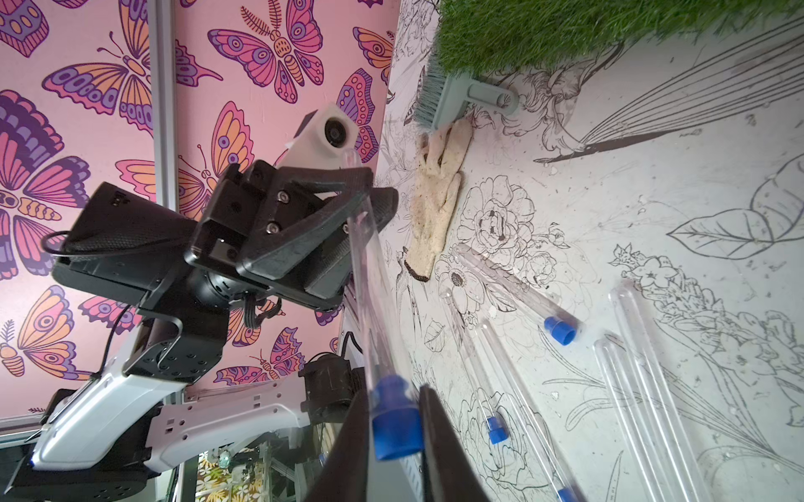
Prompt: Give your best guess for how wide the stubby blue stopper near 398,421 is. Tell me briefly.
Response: Looks like 1.4 centimeters.

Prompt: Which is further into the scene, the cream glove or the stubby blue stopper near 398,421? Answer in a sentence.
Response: The cream glove is further.

